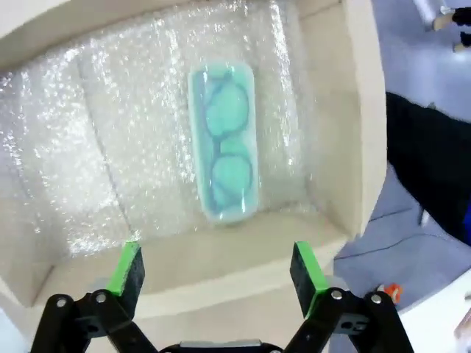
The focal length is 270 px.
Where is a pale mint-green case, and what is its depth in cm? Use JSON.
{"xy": [221, 88], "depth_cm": 23.0}
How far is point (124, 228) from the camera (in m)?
0.277
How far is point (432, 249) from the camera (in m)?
1.624
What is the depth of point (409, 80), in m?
1.316
